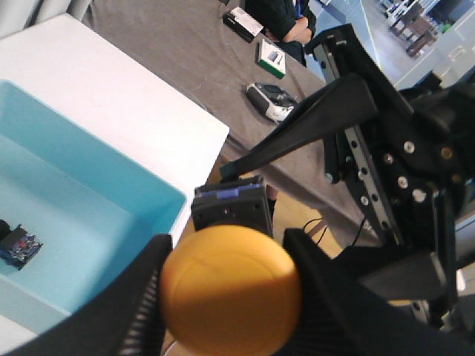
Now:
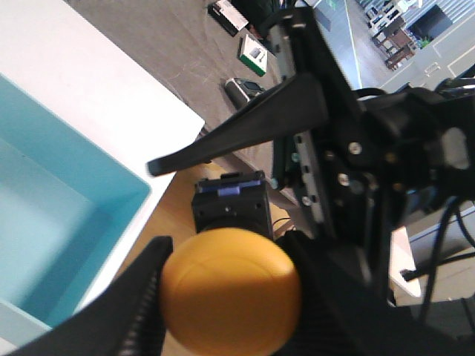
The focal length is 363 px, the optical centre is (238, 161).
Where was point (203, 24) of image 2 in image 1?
[220, 34]
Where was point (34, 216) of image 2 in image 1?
[80, 231]
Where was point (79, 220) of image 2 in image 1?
[121, 232]
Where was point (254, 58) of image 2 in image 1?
[273, 61]
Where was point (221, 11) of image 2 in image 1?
[236, 19]
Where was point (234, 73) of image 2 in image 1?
[254, 78]
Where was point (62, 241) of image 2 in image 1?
[108, 253]
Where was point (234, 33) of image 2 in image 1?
[250, 39]
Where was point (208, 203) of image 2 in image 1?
moved
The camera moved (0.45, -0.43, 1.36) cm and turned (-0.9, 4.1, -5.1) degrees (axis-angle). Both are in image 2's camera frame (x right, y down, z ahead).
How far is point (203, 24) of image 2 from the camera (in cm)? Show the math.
Match in image 1: (220, 34)
Lens distortion: small
Without the rotation = (220, 34) rotated by (0.9, -4.1, 5.1) degrees = (205, 25)
Shift in x = 205 - 203 = 2 px, too small to triangulate
Depth by eye ≈ 128.3 cm
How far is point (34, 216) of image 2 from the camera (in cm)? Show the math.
Match in image 1: (80, 231)
Lens distortion: small
Without the rotation = (80, 231) rotated by (0.9, -4.1, 5.1) degrees = (43, 212)
Shift in x = 43 - 34 = 9 px, too small to triangulate
Depth by eye ≈ 51.7 cm
